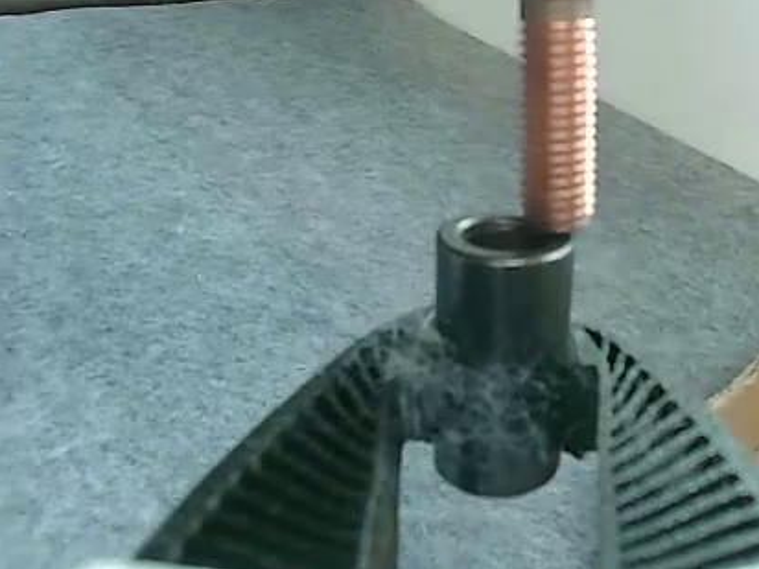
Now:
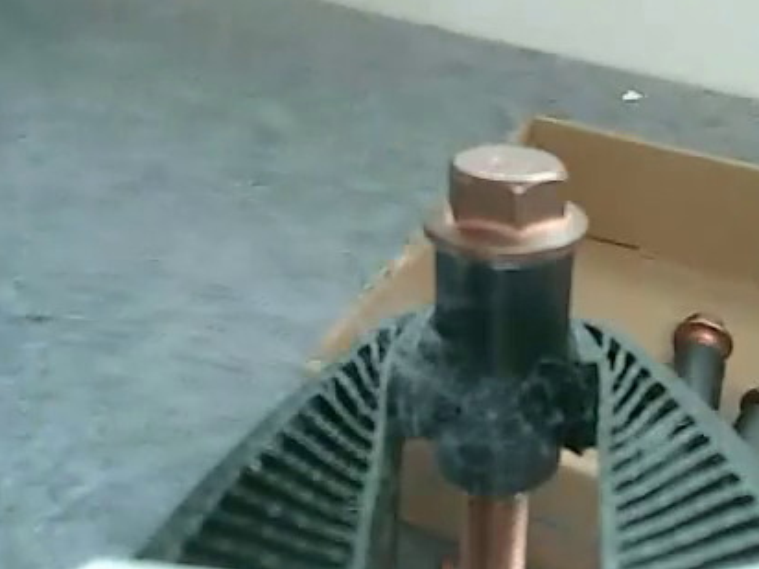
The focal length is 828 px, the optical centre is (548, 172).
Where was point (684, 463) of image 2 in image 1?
on the gripper
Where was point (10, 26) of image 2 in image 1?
[367, 72]
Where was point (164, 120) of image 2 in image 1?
[480, 189]
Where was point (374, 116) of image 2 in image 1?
[663, 239]
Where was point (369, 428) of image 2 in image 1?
on the gripper
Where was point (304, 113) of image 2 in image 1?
[600, 217]
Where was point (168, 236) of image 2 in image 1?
hidden
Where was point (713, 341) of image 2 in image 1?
out of view
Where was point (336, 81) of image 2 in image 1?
[631, 195]
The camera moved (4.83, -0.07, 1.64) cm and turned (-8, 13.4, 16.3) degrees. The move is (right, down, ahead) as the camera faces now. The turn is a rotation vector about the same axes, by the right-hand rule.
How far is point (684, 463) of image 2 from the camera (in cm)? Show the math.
Match in image 1: it moves with the camera, so can't triangulate
Estimated depth ≈ 9.1 cm
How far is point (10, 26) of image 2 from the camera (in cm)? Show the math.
Match in image 1: (367, 72)
Lens distortion: small
With the camera's turn undone = (367, 72) rotated by (8, -13.4, -16.3) degrees = (102, 30)
Parallax in x = 102 - 10 = 92 px
Pixels from centre = 102 - 548 = -446 px
Depth = (focal length * move right - pixels from centre * move ahead) / parallax = (828 * 4.83 - (-446) * 1.64) / 92 = (3999.24 - (-731.44)) / 92 = 4730.68 / 92 = 51.4 cm
